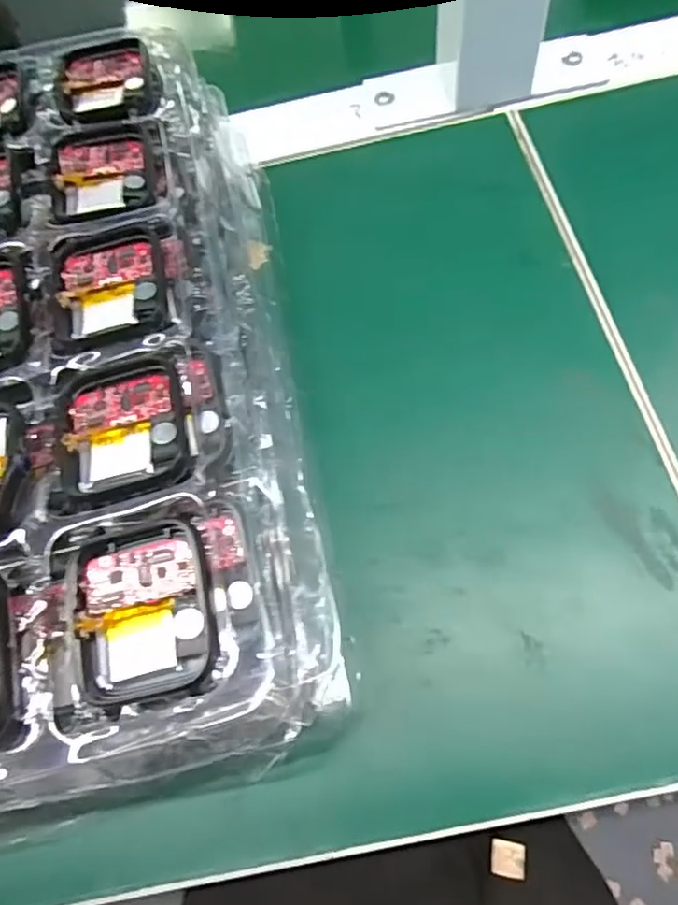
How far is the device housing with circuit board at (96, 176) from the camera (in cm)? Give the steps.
Opposite edges: (51, 183), (152, 167)
Physical span ≈ 3.8 cm
Span in the image = √((152 − 51)² + (183 − 167)²) = 102 px
Focal length ≈ 610 px
Distance from the camera = focal length × physical span / span in the image = 610 × 3.8 / 102 = 22.7 cm
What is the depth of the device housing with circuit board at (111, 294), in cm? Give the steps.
Opposite edges: (55, 294), (166, 294)
Physical span ≈ 3.7 cm
Span in the image = 166 − 55 = 111 px
Distance from the camera = focal length × physical span / span in the image = 610 × 3.7 / 111 = 20.3 cm
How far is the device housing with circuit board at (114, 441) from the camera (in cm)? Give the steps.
Opposite edges: (122, 362), (122, 499)
Physical span ≈ 4.1 cm
Span in the image = 499 − 362 = 137 px
Distance from the camera = focal length × physical span / span in the image = 610 × 4.1 / 137 = 18.3 cm
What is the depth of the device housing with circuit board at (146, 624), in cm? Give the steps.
Opposite edges: (146, 529), (145, 700)
Physical span ≈ 4.4 cm
Span in the image = √((146 − 145)² + (700 − 529)²) = 171 px
Distance from the camera = focal length × physical span / span in the image = 610 × 4.4 / 171 = 15.7 cm
